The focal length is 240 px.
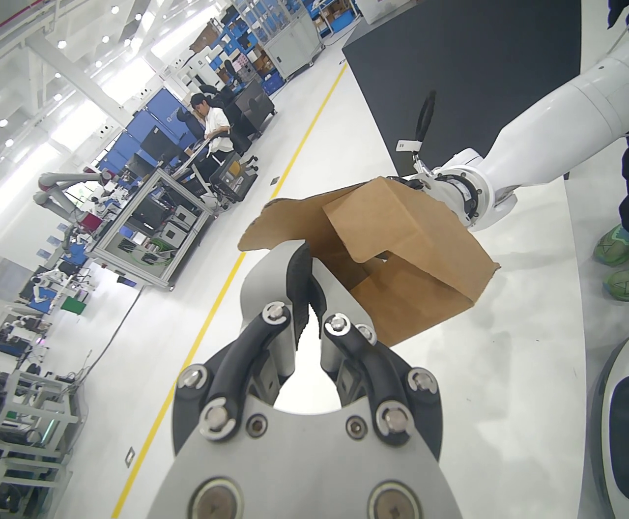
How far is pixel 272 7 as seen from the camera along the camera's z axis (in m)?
4.427

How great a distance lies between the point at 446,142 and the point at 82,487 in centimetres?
391.4

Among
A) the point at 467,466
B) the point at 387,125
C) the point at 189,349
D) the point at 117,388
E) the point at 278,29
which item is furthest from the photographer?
the point at 278,29

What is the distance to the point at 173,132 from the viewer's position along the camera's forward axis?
5.765 meters

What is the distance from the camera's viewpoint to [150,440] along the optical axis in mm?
1704

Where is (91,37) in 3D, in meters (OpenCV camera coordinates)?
(-5.572, -5.795, 5.246)

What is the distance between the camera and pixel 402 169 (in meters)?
1.241

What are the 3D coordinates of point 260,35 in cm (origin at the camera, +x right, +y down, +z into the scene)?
(-100.6, -493.1, 482.1)

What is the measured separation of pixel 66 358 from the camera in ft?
14.005

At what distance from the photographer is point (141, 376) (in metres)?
2.242

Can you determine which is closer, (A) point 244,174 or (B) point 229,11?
(A) point 244,174

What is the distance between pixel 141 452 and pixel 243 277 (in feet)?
5.134

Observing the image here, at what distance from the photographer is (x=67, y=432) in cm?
262.2

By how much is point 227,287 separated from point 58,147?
7.716 meters

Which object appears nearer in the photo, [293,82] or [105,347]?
[105,347]

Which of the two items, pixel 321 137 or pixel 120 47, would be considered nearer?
pixel 321 137

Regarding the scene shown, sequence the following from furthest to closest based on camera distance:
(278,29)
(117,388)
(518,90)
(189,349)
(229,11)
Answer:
(229,11)
(278,29)
(117,388)
(189,349)
(518,90)

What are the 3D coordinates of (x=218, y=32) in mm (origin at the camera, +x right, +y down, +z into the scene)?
(-2453, -6355, 6079)

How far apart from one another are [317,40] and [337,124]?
4049mm

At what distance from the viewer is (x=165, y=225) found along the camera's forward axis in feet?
9.199

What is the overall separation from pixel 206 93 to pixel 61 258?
6.601 metres

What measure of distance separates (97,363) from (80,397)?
460 mm

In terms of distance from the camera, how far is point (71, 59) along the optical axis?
5.262 meters
